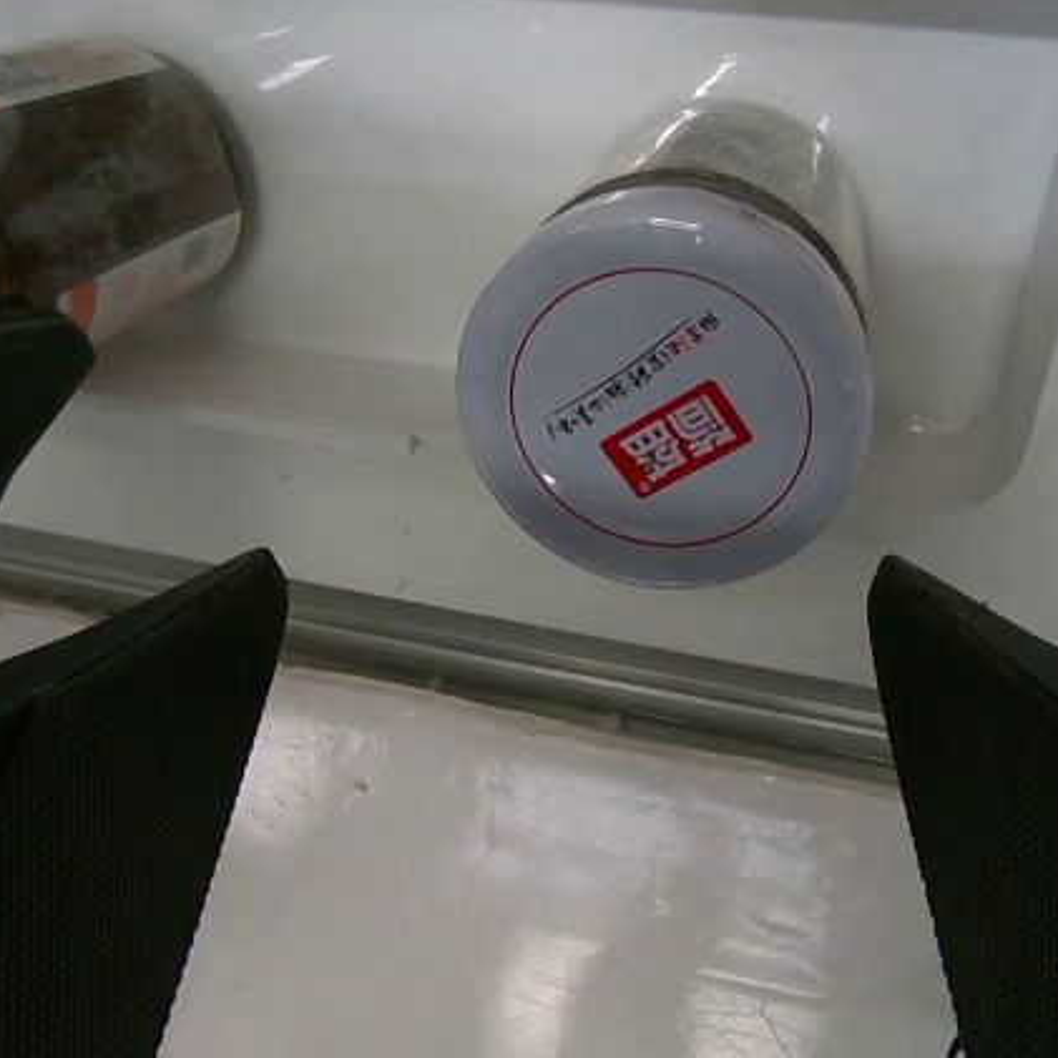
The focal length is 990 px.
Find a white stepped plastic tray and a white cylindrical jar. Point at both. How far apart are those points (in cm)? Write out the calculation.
White stepped plastic tray: at (423, 84), depth: about 22.1 cm
White cylindrical jar: at (669, 385), depth: about 13.9 cm
Difference across the image: about 9.1 cm
Depth difference = 22.1 - 13.9 = 8.2 cm
Straight-line distance = sqrt(difference across the image^2 + depth difference^2) = sqrt(9.1^2 + 8.2^2) = 12.2 cm
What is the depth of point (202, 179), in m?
0.220
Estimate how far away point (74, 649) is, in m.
0.104
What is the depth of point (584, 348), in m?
0.139
